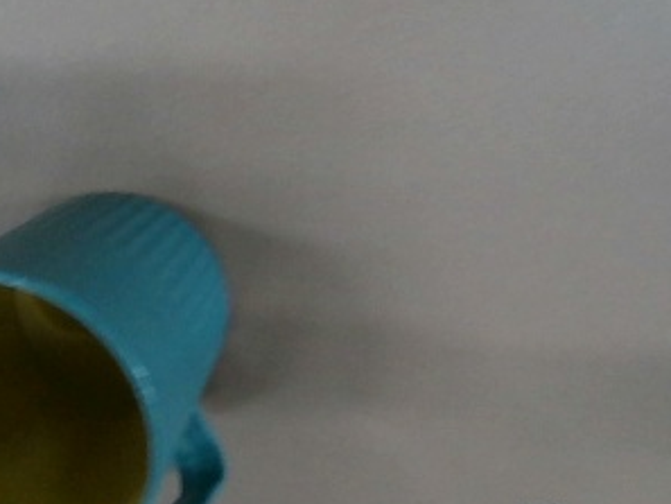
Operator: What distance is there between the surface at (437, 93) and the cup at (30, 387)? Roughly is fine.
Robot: Around 156 millimeters, point to point.
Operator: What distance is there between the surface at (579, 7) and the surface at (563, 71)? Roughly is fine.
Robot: Around 19 millimeters, point to point.
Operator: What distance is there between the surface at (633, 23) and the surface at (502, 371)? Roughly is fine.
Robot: Around 117 millimeters, point to point.
